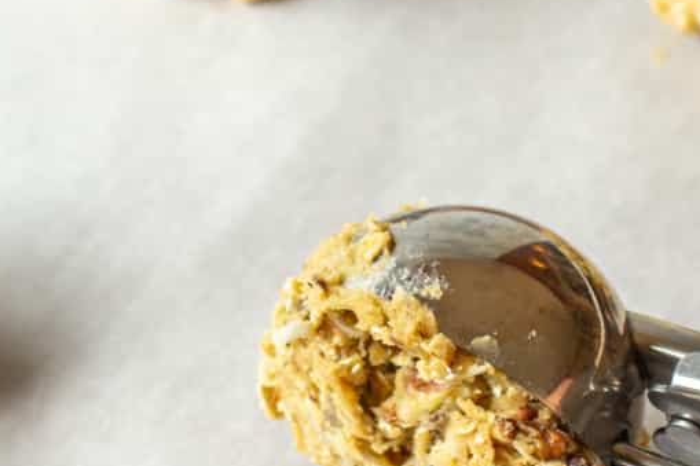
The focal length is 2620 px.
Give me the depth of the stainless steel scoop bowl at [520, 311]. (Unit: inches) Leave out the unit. 14.2
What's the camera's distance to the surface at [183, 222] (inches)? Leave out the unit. 16.6
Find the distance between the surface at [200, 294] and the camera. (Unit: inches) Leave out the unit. 16.2
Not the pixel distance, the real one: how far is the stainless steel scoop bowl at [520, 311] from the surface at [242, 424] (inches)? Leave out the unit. 2.1
